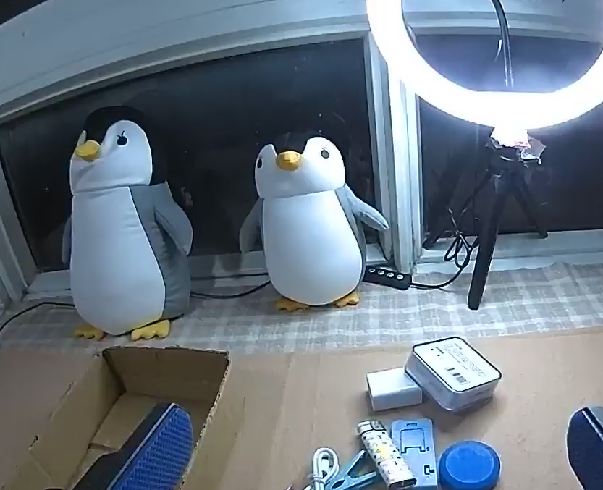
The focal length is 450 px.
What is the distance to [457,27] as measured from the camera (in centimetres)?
43.1

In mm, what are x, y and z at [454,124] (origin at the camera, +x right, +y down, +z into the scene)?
(186, -154, 520)

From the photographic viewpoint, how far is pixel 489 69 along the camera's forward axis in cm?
41.9

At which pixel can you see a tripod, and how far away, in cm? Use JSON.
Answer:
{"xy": [486, 238], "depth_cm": 48.7}

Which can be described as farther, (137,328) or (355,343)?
(137,328)

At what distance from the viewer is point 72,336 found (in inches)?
23.24

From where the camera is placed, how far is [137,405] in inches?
17.16

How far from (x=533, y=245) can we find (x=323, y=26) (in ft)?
1.36

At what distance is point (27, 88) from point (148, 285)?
1.130ft

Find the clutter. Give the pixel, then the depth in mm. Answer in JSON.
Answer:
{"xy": [382, 459], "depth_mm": 318}

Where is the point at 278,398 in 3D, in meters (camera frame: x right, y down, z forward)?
(-0.026, 0.151, 0.426)

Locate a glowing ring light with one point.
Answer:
(503, 6)

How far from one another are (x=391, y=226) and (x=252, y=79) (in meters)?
0.27

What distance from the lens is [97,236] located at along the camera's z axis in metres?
0.53

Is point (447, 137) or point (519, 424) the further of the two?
point (447, 137)

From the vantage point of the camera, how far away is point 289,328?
530mm

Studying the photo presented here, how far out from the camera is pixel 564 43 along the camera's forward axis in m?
0.44

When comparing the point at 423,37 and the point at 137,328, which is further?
the point at 137,328

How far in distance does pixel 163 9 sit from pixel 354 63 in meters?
0.25

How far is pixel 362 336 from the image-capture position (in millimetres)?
493
